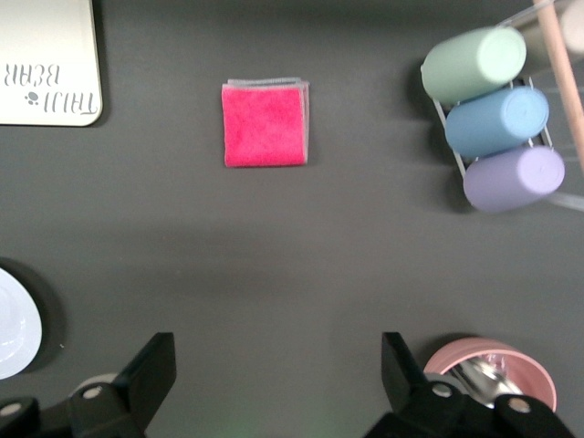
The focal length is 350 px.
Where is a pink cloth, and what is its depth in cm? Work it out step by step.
Pixel: (265, 111)
Endpoints: (265, 80), (265, 166)
Span in the image = 166 - 80 = 86 px
True span ≈ 12.1 cm
Depth = focal length * true span / span in the image = 350 * 12.1 / 86 = 49.2 cm
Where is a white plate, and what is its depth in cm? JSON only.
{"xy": [21, 328], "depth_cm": 58.7}
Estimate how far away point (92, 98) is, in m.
0.51
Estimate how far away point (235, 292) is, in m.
0.58
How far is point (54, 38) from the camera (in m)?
0.49
